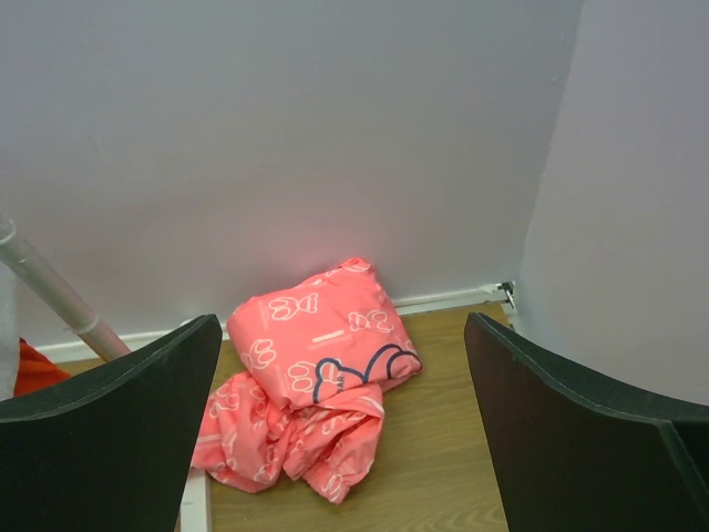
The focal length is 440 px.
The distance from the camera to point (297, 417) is 55.8cm.
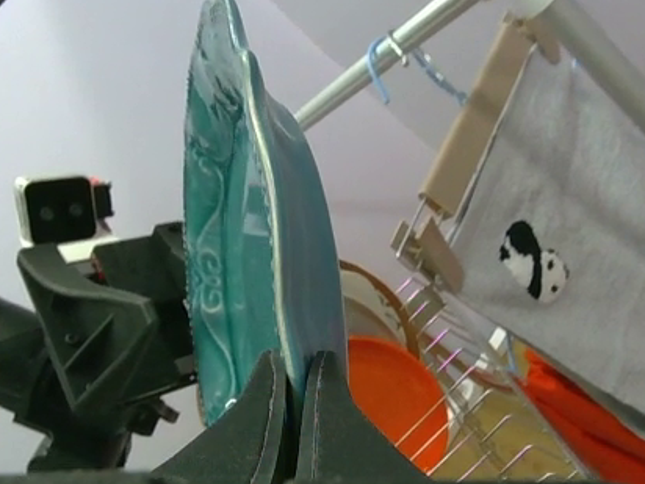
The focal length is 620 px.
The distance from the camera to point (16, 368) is 39.8cm.
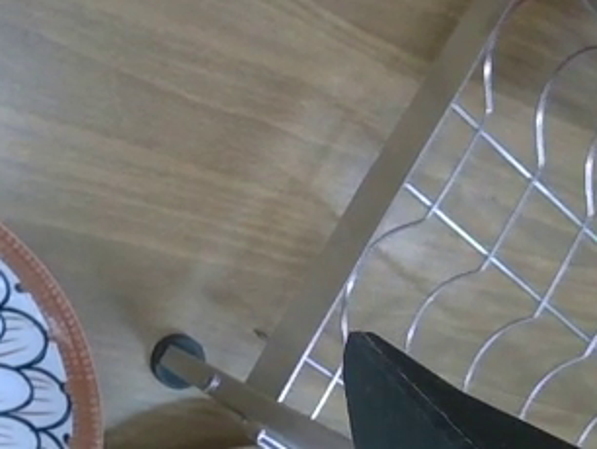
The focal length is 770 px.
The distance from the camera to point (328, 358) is 37.0cm.
